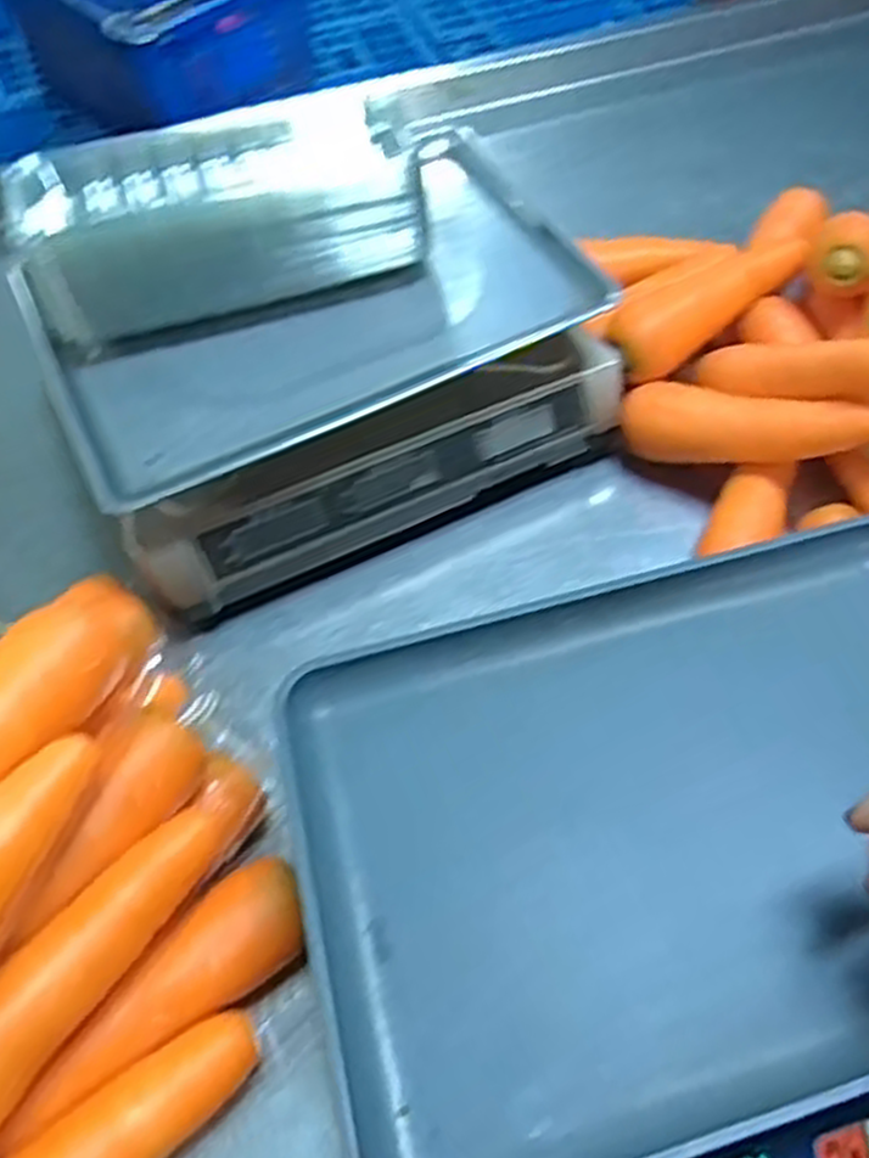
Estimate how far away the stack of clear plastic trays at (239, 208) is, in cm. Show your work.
Opposite edges: (17, 263), (411, 163)
Real size ≈ 26.2 cm
Size in the image = √((411 - 17)² + (263 - 163)²) = 406 px
Focal length ≈ 960 px
Depth = focal length · real size / size in the image = 960 · 26.2 / 406 = 62.0 cm
